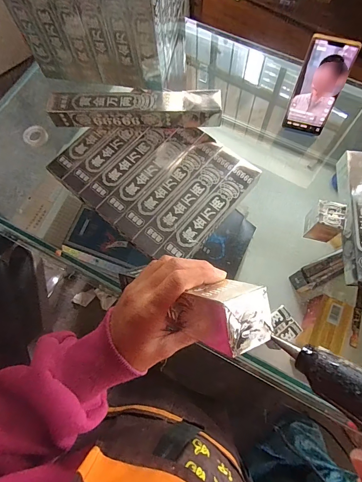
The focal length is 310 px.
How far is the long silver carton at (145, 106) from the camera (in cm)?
53.2
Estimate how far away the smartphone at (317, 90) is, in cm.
52.6
